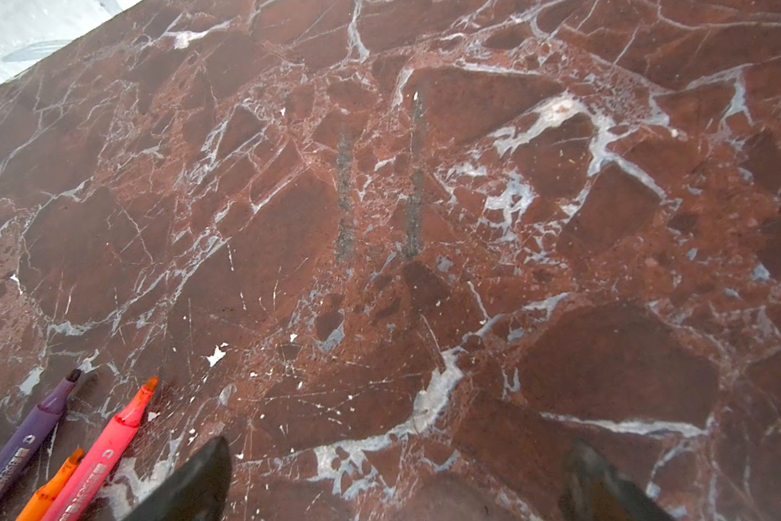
> How far ahead of the fingertips, in the direction they point, is the orange pen at (38, 506)?
(A) 1.1in
(B) 2.4in
(C) 0.5in
(B)
> What's the remaining forward stroke to the red-pink pen at (105, 453)?
(A) 4.8in
(B) 7.9in
(C) 2.9in
(C)
> What would it take, sideways and vertically, for the arm to point at the orange pen at (38, 506)?
(A) left 7.8in; up 5.0in
(B) right 7.8in; up 5.0in
(C) left 7.8in; down 5.0in
(D) right 7.8in; down 5.0in
(C)
> Project the fingertip-to-purple pen at (23, 444) vector onto the approach axis: how long is it?
(A) 5.5in
(B) 2.2in
(C) 8.8in
(D) 3.5in
(D)
> Which side of the fingers is the purple pen at (23, 444) on, and how far over?
(A) left 8.9in
(B) right 8.9in
(A)
